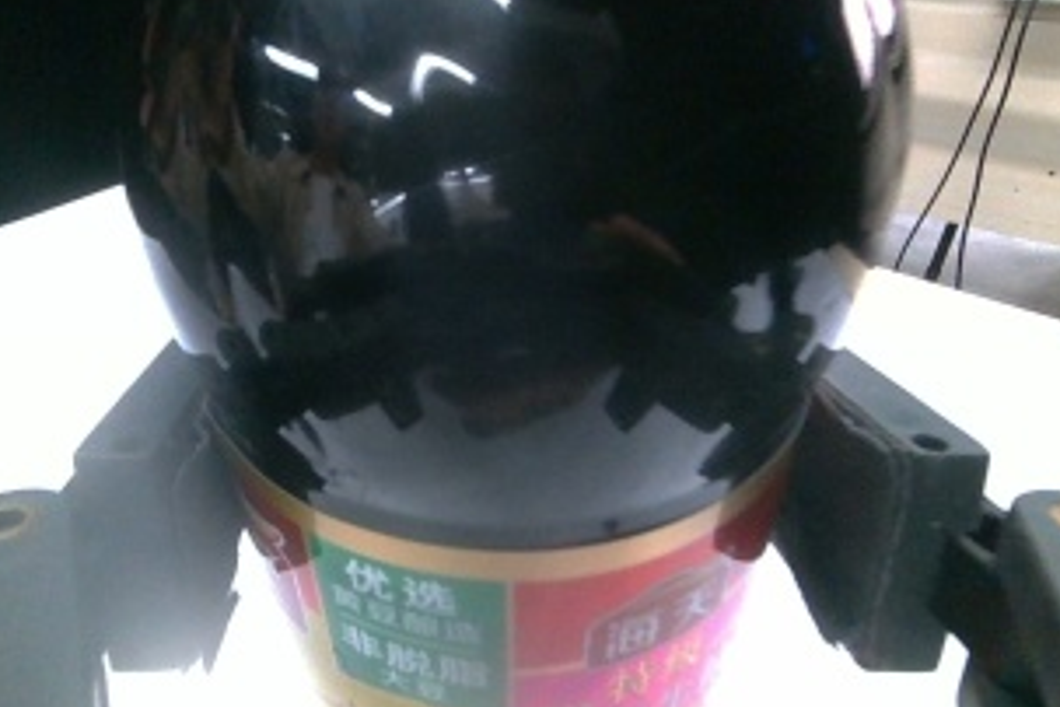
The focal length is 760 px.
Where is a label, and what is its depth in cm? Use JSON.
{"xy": [470, 645], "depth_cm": 6.7}
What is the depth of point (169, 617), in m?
0.074
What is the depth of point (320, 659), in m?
0.078
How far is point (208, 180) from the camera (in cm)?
5.0
